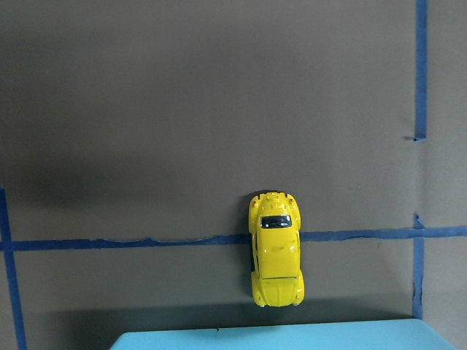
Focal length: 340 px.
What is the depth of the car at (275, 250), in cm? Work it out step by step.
Actual size: about 10.9 cm
Edge pixels: (272, 191), (279, 306)
Size in the image = sqrt((279 - 272)^2 + (306 - 191)^2) = 115 px
Depth = focal length * actual size / size in the image = 340 * 10.9 / 115 = 32.2 cm
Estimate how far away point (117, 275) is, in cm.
35.4
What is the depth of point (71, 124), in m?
0.34
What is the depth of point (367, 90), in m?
0.33
